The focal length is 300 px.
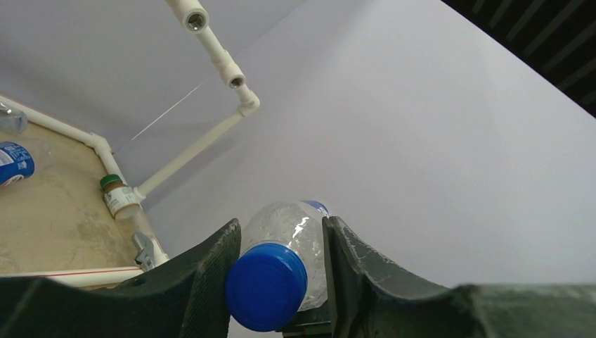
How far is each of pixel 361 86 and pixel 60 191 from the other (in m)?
0.668

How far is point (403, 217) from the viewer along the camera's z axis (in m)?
0.655

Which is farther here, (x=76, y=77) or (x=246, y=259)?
(x=76, y=77)

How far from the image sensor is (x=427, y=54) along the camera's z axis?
736mm

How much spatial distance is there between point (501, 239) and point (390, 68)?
45.3 centimetres

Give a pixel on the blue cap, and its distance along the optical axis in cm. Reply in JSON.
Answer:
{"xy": [266, 285], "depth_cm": 10.4}

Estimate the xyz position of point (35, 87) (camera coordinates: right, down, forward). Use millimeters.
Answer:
(-524, -162, 590)

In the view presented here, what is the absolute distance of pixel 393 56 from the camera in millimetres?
753

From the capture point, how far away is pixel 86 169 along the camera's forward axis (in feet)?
2.171

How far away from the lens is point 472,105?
2.237ft

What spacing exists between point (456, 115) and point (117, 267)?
0.760m

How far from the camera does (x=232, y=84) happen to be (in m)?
0.547

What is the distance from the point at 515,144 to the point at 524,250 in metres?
0.219

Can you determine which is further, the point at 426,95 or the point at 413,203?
the point at 426,95

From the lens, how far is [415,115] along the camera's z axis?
2.313 feet

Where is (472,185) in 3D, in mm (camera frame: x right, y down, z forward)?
(363, 32, 641)

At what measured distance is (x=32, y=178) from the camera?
511 mm

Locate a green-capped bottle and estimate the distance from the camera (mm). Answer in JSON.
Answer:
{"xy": [118, 198], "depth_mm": 624}

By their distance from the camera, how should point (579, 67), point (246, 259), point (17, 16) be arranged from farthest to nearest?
point (579, 67)
point (17, 16)
point (246, 259)
